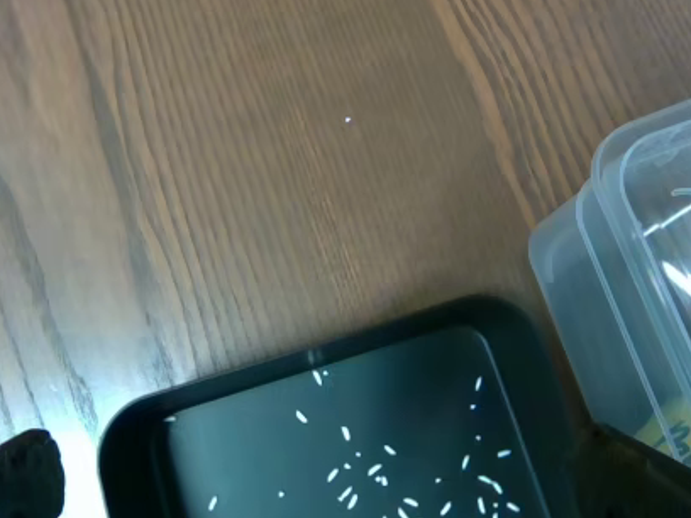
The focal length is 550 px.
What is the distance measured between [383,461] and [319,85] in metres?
0.19

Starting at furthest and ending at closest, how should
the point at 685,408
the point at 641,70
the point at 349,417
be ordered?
the point at 641,70, the point at 349,417, the point at 685,408

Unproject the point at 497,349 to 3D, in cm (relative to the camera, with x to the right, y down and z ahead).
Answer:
(7.2, 4.3, 26.6)

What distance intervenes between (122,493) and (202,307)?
0.09 m

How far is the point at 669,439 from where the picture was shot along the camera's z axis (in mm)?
194

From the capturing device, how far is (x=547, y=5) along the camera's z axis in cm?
30.9

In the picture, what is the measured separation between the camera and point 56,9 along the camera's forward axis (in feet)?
0.96

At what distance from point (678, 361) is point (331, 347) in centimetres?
13.9

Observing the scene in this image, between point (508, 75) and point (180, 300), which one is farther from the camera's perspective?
point (508, 75)

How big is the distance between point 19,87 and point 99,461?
0.20 metres

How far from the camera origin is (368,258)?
27.6 cm

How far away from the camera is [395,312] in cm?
27.2

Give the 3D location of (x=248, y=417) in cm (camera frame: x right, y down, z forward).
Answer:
(-4.6, 7.5, 25.6)

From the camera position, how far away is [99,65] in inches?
11.35

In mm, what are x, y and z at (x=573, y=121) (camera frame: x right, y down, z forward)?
(119, -73, 296)

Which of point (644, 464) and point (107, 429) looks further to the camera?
point (107, 429)

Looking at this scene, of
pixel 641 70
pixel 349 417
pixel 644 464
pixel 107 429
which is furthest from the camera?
pixel 641 70

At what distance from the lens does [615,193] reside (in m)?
0.18

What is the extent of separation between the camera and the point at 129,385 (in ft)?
0.84

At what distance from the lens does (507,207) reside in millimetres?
285

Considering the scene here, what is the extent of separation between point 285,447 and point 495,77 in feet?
0.72

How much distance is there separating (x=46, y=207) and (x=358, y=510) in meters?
0.21
